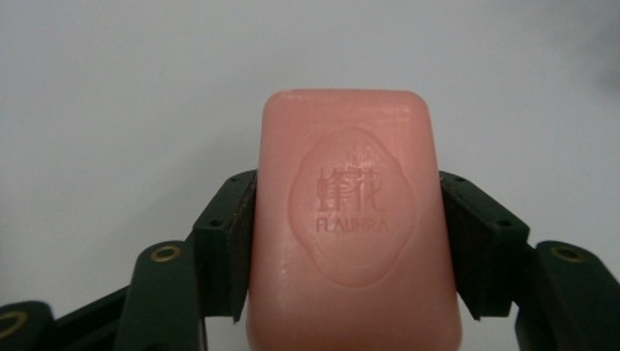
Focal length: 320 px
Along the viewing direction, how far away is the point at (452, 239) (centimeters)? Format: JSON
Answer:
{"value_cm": 8.4}
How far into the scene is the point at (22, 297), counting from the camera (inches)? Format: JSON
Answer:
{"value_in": 5.4}
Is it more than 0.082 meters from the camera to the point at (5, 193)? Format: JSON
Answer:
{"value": true}
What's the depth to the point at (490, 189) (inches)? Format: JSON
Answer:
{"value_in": 6.6}
